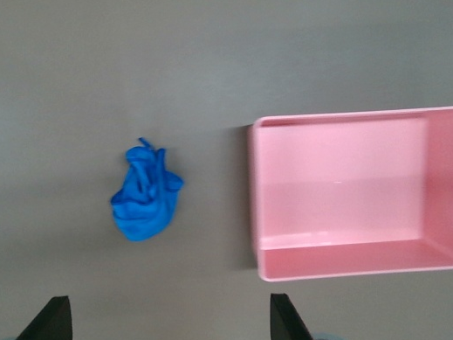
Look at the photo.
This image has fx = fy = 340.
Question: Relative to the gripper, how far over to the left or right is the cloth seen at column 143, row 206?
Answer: 6.5 centimetres left

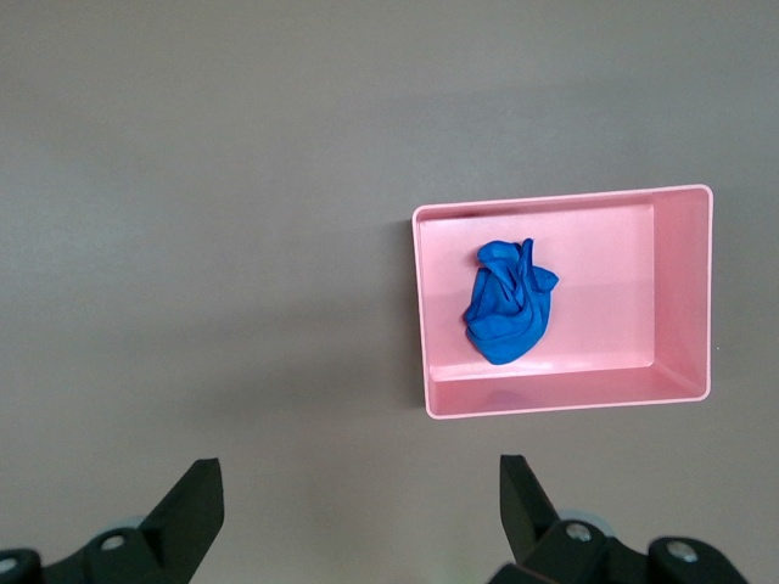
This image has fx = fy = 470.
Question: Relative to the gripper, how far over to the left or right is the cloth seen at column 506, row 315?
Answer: 15.5 centimetres right

